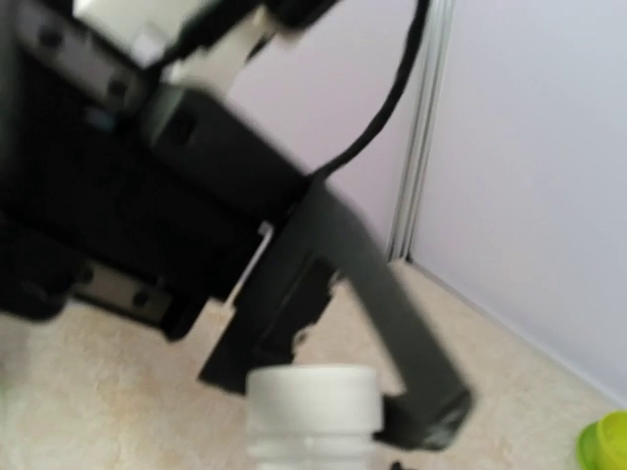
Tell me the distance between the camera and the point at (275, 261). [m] Approximately 0.139 m.
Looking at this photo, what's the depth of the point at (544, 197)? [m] Approximately 0.714 m.
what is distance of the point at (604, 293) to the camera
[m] Approximately 0.635 m.
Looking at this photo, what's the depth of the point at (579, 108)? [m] Approximately 0.643 m.
